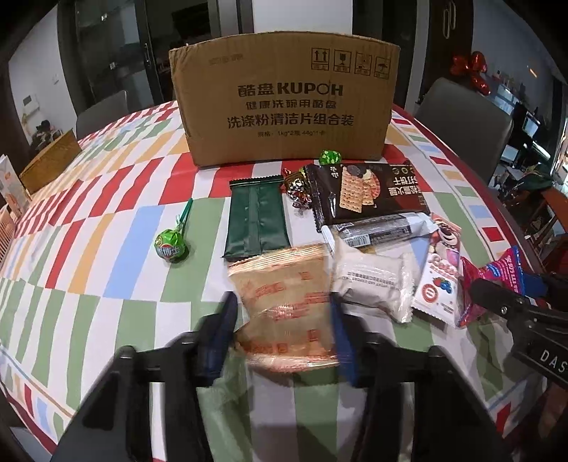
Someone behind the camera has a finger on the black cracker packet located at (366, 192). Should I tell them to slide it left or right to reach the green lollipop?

Left.

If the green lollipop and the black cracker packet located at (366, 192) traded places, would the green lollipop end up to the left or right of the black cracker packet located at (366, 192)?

Right.

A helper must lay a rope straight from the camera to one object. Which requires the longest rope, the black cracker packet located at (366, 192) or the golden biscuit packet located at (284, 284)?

The black cracker packet.

